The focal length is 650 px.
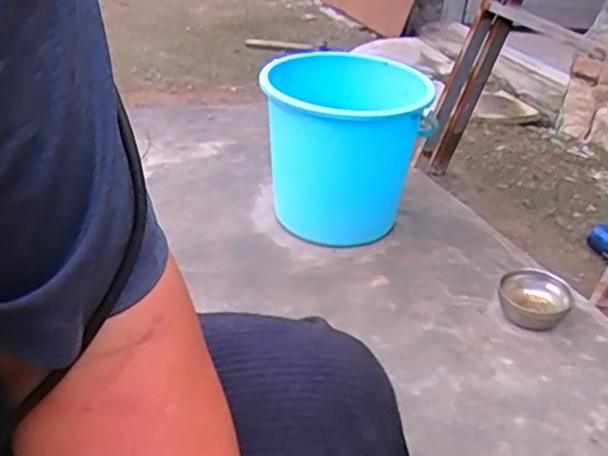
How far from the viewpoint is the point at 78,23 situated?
22.6 centimetres

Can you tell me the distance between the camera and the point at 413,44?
2.833 m

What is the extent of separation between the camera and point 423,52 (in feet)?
8.791

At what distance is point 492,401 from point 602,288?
0.332 m

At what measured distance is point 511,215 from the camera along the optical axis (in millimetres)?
1485

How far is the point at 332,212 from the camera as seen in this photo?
1.349 m

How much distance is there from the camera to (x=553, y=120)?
1.998 metres

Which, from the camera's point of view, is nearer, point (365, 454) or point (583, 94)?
point (365, 454)

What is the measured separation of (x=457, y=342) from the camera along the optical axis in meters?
1.113

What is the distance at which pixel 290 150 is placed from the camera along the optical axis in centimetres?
130.2

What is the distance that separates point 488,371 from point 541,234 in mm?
489

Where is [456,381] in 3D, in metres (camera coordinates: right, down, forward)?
(0.243, 0.245, 1.035)

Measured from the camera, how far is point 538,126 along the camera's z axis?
204.8 centimetres

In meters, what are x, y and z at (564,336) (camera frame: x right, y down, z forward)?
(0.448, 0.187, 1.114)

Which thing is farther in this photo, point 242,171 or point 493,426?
point 242,171

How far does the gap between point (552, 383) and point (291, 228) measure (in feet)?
2.041

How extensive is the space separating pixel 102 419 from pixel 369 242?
115.7cm

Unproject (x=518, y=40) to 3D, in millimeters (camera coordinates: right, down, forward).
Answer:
(769, -671, 2326)

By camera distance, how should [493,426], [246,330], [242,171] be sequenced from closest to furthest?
[246,330]
[493,426]
[242,171]

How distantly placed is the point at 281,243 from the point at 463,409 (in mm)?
544

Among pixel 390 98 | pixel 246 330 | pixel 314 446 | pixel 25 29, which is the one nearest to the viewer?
pixel 25 29

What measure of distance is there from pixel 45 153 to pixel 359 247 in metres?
1.162

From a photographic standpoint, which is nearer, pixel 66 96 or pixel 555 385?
pixel 66 96
